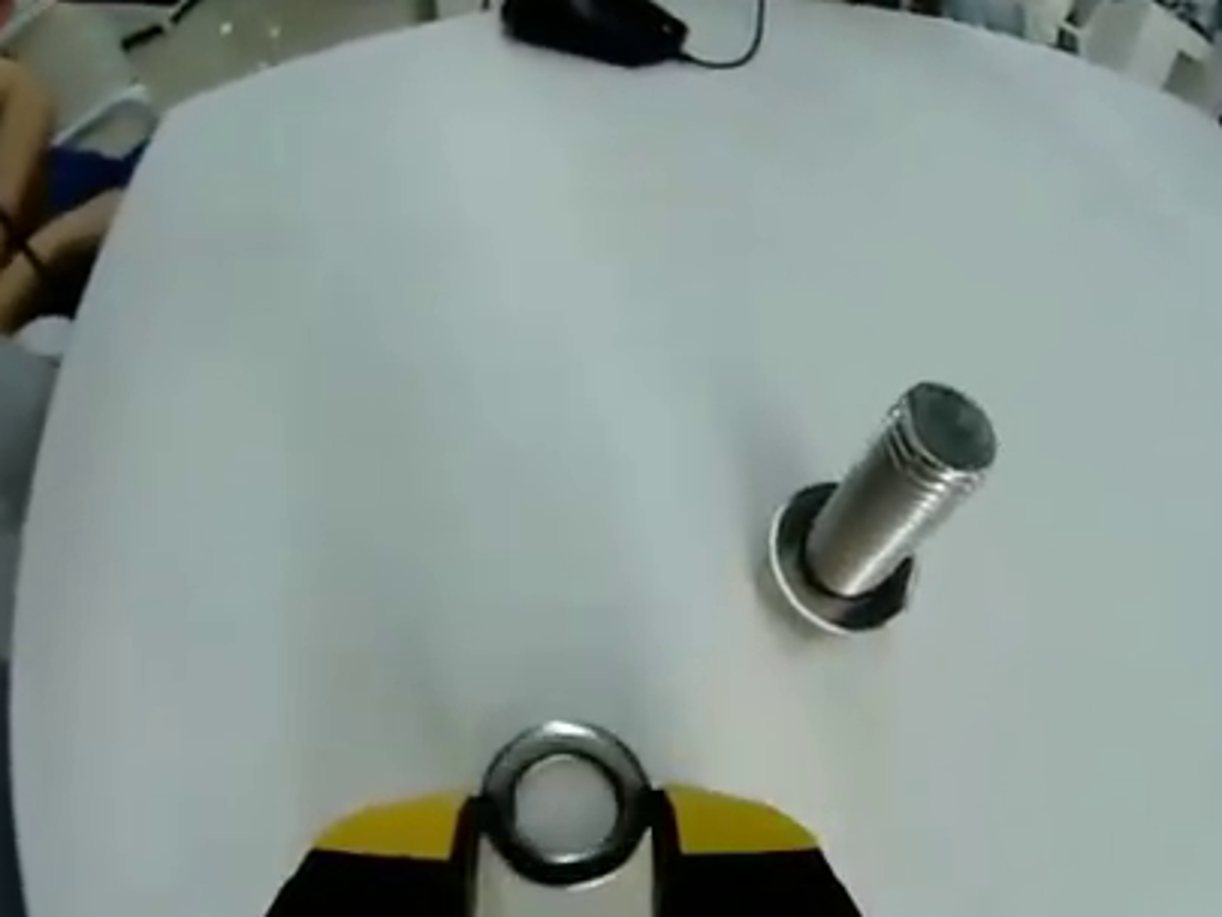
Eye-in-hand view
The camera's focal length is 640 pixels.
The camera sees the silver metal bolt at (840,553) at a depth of 12 cm.
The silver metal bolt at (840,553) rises 7 cm from the table.
